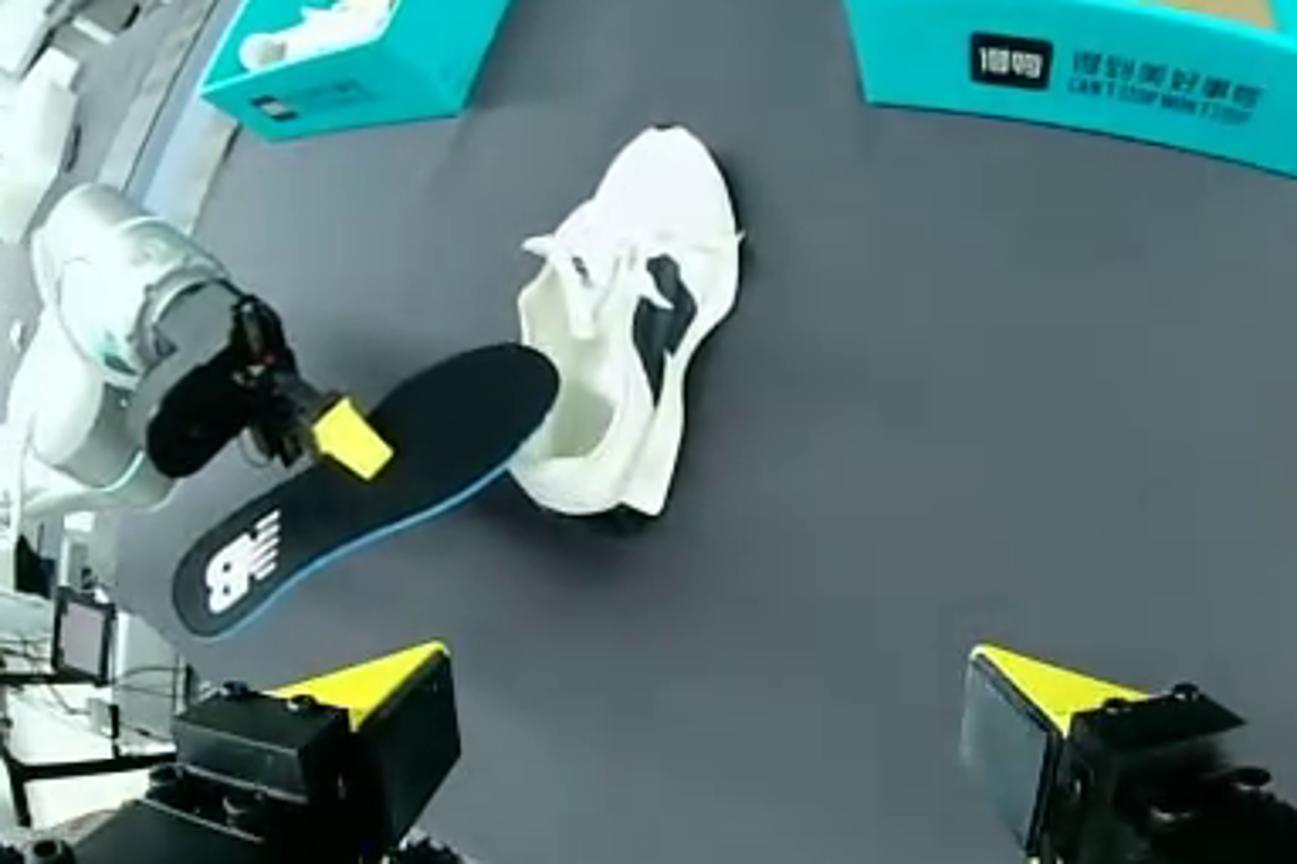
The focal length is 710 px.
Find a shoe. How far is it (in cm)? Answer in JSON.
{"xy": [634, 286], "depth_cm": 44.0}
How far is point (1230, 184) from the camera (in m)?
0.410
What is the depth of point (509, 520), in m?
0.527
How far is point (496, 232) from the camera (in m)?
0.592
